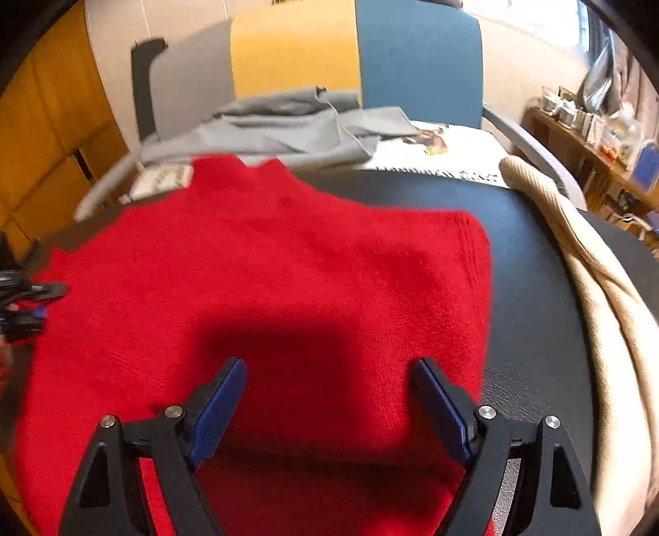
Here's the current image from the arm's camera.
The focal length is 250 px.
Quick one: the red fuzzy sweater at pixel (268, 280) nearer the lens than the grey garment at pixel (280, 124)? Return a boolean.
True
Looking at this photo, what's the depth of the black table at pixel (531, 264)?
I'd estimate 6 in.
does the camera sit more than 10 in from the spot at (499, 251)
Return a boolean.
False
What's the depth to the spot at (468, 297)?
About 5 in from the camera.
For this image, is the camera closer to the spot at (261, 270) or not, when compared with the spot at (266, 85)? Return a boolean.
True
